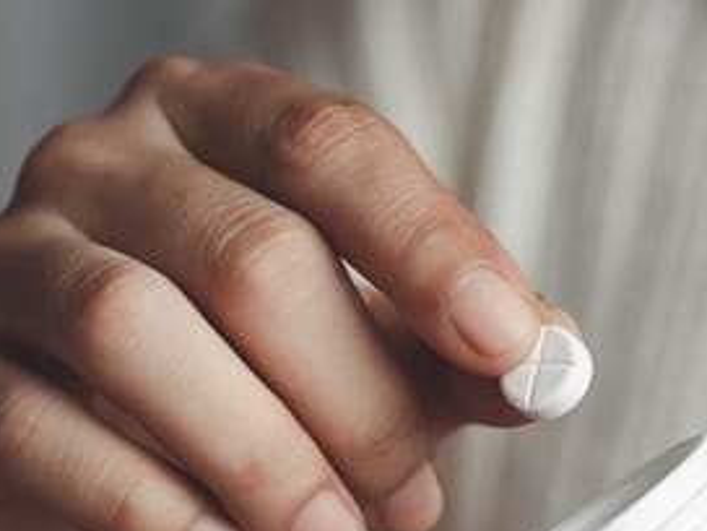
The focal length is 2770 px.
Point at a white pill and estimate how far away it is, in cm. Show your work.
Location: (549, 376)
Edge pixels: (521, 409), (578, 337)
Apparent size = sqrt((578 - 521)^2 + (409 - 337)^2) = 92 px
Actual size: about 1.2 cm
Depth = focal length * actual size / apparent size = 2770 * 1.2 / 92 = 36.1 cm
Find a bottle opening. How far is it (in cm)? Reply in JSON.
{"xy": [586, 527], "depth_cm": 36.1}
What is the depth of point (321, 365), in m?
0.367
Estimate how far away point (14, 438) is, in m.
0.379
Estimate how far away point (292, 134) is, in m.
0.378
